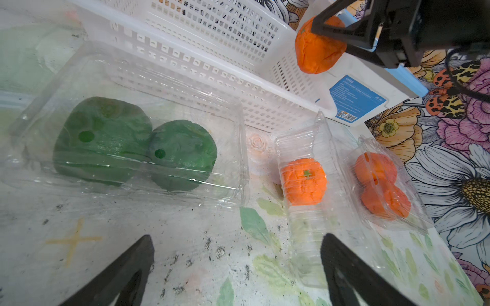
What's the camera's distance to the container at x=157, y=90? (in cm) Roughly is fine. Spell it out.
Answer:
Twenty-four centimetres
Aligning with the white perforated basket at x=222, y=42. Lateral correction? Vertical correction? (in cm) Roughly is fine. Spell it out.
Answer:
Left by four centimetres, up by eleven centimetres
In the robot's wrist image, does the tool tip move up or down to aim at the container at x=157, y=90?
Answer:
Up
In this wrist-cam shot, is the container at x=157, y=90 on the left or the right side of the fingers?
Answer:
Left
